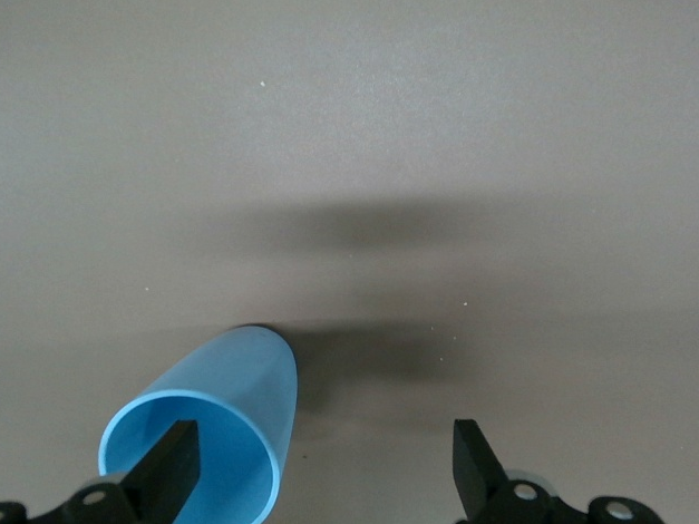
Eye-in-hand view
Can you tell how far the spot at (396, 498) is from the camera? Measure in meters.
0.268 m.

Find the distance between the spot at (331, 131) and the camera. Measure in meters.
0.220 m.

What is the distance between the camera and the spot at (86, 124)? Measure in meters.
0.226 m.

